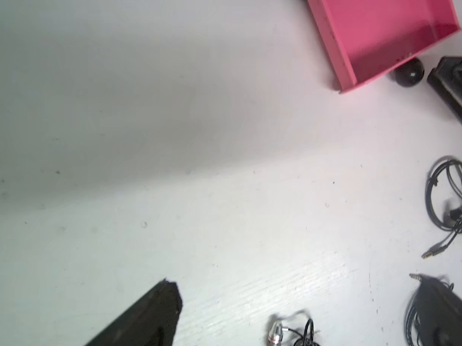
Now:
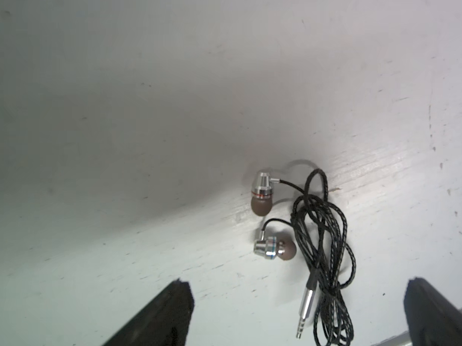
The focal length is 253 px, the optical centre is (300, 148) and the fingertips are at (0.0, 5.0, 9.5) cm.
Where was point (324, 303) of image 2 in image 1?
out of view
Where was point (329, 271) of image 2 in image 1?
out of view
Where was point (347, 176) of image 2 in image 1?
[325, 320]
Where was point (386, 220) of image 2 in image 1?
out of view
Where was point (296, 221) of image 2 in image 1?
out of view
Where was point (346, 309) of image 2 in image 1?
out of view
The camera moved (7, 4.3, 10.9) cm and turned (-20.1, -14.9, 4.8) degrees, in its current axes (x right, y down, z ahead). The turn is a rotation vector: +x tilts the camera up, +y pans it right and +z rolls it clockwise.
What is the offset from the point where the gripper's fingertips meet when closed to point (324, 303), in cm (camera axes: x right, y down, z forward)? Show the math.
Match in image 1: out of view, so can't triangulate
Estimated depth ≈ 15.5 cm
Right of the camera ≈ 1.5 cm
Down from the camera ≈ 8.9 cm
Offset = (right, down, depth) - fingertips = (1.5, 8.9, 15.5) - (0.0, 5.0, 9.5) = (1.5, 3.9, 6.0) cm
Would the fingertips close on that exact spot? no
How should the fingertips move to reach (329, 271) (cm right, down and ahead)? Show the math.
Match in image 1: out of view, so can't triangulate
Estimated depth ≈ 15.3 cm
Right of the camera ≈ 1.8 cm
Down from the camera ≈ 7.0 cm
Offset = (right, down, depth) - fingertips = (1.8, 7.0, 15.3) - (0.0, 5.0, 9.5) = (1.8, 2.0, 5.8) cm
Would the fingertips close on that exact spot? no
